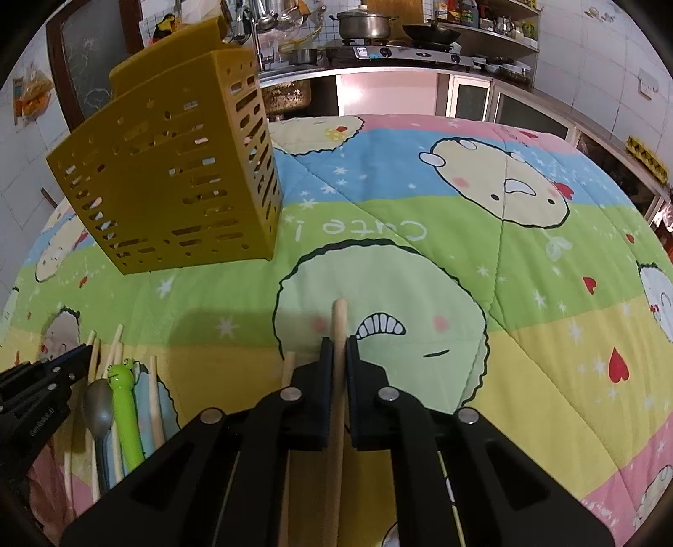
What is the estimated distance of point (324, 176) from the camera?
214 millimetres

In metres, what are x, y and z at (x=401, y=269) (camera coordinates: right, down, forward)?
(0.036, -0.004, 0.145)

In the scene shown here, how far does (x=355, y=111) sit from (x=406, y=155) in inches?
36.70

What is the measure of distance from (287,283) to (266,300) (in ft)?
0.051

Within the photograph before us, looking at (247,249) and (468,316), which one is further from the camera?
(247,249)

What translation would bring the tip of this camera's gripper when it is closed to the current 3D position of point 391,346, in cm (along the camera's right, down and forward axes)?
(2.5, -0.3, -1.0)

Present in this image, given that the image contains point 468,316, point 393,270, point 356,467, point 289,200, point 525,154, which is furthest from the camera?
point 525,154

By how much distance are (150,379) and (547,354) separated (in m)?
0.223

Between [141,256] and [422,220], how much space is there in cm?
20.8

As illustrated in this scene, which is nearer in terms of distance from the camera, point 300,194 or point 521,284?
point 521,284

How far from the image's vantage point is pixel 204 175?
115 millimetres

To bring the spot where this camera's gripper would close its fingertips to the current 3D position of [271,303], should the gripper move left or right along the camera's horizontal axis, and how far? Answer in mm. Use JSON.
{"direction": "left", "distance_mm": 37}

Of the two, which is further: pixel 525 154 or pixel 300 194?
pixel 525 154

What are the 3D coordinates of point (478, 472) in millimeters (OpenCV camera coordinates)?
(35, 48, 43)

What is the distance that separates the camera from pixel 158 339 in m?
0.129

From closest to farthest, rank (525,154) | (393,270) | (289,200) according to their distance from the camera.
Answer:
1. (393,270)
2. (289,200)
3. (525,154)

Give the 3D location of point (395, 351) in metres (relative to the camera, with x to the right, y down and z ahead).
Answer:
(0.028, 0.036, 0.118)

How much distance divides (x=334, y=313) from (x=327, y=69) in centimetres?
100.7

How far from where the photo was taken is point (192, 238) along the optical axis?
147 mm

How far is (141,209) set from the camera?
124 millimetres

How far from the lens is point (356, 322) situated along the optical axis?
0.420 ft

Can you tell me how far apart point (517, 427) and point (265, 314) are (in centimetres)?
14.3

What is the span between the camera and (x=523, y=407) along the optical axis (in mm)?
90

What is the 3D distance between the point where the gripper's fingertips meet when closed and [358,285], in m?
0.035

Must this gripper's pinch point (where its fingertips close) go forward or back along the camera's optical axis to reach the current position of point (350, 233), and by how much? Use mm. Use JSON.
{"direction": "forward", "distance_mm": 37}

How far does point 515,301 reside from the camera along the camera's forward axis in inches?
4.89

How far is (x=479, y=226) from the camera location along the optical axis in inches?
6.36
